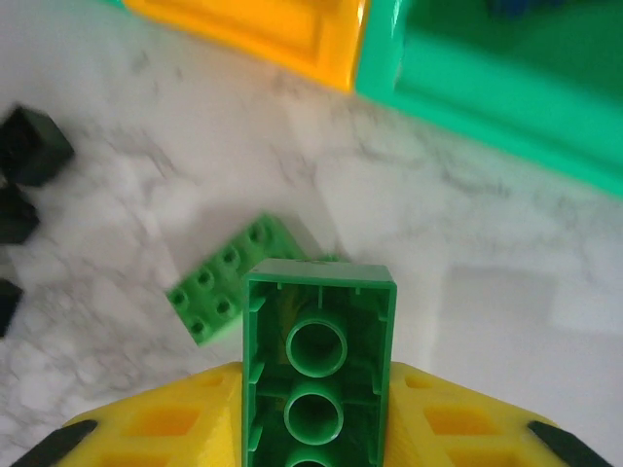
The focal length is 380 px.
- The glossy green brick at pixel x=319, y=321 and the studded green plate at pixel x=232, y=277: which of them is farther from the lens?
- Farther: the studded green plate
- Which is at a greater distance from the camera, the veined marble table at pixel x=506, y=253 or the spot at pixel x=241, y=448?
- It would be the veined marble table at pixel x=506, y=253.
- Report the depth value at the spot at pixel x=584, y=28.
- The depth is 16.0 cm.
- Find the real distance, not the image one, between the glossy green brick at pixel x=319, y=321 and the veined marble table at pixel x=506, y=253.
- ~12.2 cm
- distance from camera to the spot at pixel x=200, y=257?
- Looks like 20.0 cm.
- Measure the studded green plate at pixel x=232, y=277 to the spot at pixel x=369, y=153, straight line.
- roughly 8.6 cm
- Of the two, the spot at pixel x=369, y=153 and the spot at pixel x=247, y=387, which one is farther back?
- The spot at pixel x=369, y=153 sits farther back.
